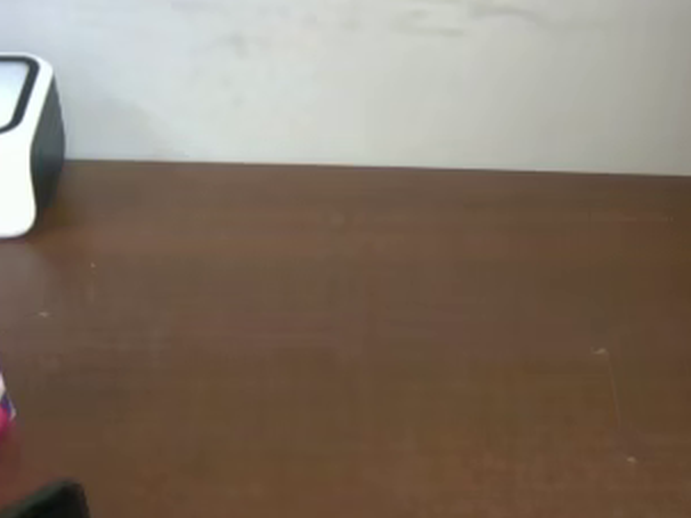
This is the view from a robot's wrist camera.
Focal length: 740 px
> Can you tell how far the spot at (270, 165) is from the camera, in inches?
That's 25.2 inches.
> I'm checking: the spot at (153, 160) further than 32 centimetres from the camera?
Yes.
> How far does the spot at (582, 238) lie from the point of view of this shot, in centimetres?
It's roughly 52.6 centimetres from the lens.
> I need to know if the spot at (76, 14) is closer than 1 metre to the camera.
Yes.
